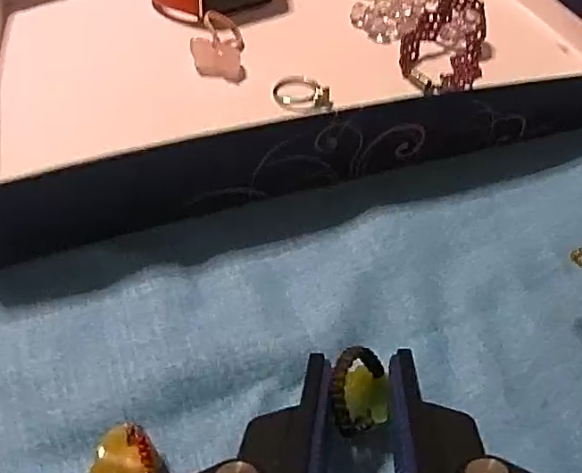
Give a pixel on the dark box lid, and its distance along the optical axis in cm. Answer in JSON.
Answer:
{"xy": [316, 177], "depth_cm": 17.5}

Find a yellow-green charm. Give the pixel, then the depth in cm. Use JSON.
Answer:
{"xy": [361, 399], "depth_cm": 12.2}

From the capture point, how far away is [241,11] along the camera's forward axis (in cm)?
25.0

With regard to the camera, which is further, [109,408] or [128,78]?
[128,78]

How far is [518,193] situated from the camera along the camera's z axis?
184mm

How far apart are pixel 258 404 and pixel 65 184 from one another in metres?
0.076

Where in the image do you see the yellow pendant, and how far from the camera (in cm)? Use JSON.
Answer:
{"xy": [120, 471], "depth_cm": 10.8}

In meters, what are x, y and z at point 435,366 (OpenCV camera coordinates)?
(0.038, 0.035, 0.140)

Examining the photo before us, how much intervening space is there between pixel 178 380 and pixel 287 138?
74 millimetres

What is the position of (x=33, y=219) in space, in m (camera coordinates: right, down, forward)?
(-0.073, -0.005, 0.143)

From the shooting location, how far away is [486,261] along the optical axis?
0.164 meters

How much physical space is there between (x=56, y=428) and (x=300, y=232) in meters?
0.091

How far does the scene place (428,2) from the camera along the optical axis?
0.264 metres

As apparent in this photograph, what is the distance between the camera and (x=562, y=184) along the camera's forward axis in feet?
0.623

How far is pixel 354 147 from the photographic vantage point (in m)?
0.170

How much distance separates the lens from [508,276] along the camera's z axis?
16.1 centimetres

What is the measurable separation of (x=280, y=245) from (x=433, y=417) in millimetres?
80

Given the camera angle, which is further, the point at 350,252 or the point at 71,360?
the point at 350,252

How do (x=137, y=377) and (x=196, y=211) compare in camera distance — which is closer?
(x=137, y=377)

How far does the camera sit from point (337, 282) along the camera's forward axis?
0.156 m
